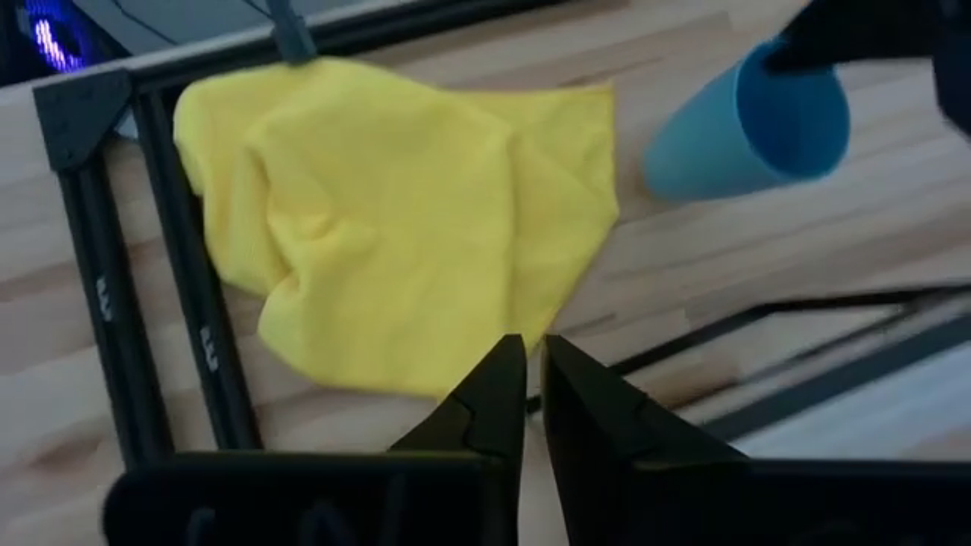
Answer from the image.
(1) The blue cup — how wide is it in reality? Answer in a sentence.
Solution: The blue cup measures 0.065 metres across.
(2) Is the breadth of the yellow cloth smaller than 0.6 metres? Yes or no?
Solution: yes
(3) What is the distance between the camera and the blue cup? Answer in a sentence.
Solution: From the viewpoint of this photo, the blue cup is 0.282 metres away.
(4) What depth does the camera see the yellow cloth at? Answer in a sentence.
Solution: Along the camera's viewing axis, the yellow cloth is 0.344 metres out.
